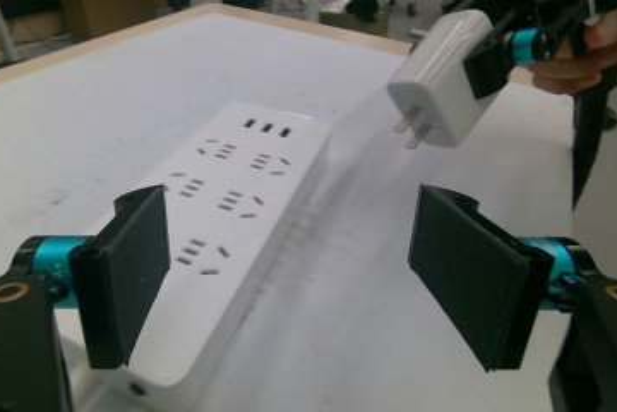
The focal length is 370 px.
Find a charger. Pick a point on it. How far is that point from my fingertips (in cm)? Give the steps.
Where the fingertips would meet: pixel (289, 230), depth: about 11.4 cm
Charger: pixel (429, 86), depth: about 17.1 cm
Forward = object depth - fingertip depth = 17.1 - 11.4 = 5.7 cm
Right of the fingertips: about 7.0 cm
Down from the fingertips: about -6.3 cm
Total distance = sqrt(forward^2 + right^2 + down^2) = sqrt(5.7^2 + 7.0^2 + (-6.3)^2) = 11.0 cm
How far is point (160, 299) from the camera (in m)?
0.16
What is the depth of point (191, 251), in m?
0.18
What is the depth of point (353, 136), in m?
0.32
